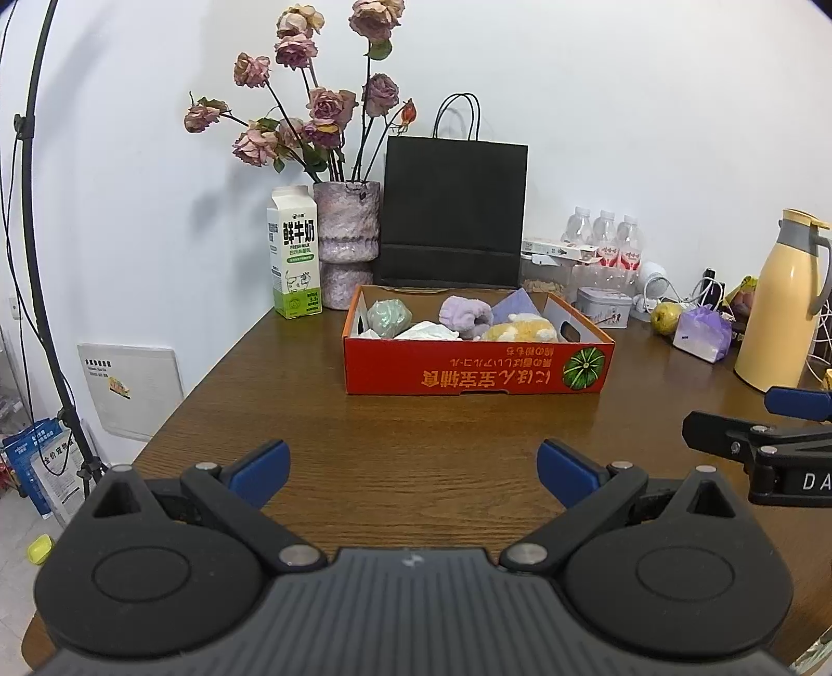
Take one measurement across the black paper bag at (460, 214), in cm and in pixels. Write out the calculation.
Actual size: about 25.2 cm
Edges: (381, 209), (523, 218)
Apparent size = sqrt((523 - 381)^2 + (218 - 209)^2) = 142 px
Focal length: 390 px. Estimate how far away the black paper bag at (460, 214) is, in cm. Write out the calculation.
Depth = focal length * actual size / apparent size = 390 * 25.2 / 142 = 69.2 cm
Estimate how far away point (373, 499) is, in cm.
29.4
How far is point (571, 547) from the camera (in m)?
0.061
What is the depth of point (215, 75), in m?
0.621
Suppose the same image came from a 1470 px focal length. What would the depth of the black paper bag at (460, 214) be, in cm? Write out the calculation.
Depth = focal length * actual size / apparent size = 1470 * 25.2 / 142 = 260.9 cm
